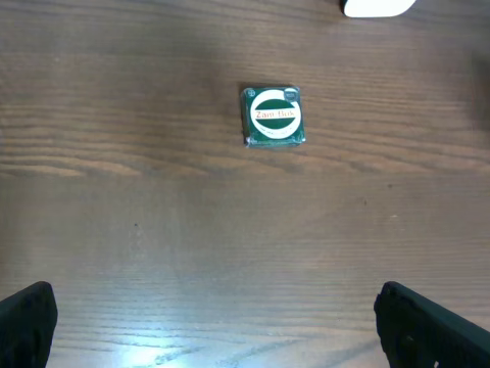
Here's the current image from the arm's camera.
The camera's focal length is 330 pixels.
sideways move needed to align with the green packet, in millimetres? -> Right by 66 millimetres
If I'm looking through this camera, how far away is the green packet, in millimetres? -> 362 millimetres
